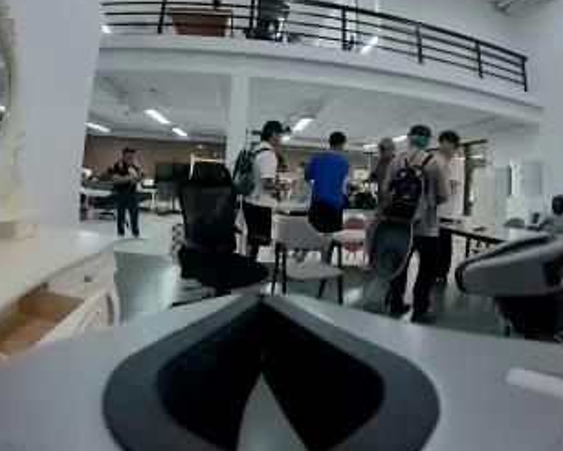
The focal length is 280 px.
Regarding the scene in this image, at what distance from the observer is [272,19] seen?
10.587 ft

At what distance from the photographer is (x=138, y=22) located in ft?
9.618

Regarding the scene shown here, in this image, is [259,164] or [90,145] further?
[90,145]

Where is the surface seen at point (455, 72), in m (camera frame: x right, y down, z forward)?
(2.708, -2.174, 3.415)

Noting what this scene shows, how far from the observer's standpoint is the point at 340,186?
3.495m

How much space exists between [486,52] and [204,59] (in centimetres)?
469.5

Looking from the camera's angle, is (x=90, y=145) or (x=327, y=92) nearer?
(x=327, y=92)

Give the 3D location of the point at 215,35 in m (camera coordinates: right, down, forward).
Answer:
(-0.912, -2.622, 3.190)

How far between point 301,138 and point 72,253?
4.838 m

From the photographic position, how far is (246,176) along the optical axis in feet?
9.277

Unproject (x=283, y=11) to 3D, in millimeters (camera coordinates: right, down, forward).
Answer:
(72, -3023, 3200)

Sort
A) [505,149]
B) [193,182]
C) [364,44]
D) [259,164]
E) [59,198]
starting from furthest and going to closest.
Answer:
[505,149], [364,44], [259,164], [193,182], [59,198]

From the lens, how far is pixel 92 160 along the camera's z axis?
4995mm

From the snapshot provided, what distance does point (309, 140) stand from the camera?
5.204 meters

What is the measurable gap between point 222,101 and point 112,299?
13.581ft

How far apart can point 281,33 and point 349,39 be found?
1014mm

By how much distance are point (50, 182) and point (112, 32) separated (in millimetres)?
3435

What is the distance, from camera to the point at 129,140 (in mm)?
5107

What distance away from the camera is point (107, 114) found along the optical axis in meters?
4.591

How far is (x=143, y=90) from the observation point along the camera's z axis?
403.1 cm

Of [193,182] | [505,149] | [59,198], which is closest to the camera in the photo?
[59,198]

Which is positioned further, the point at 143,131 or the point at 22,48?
the point at 143,131

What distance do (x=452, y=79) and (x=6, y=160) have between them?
16.065ft
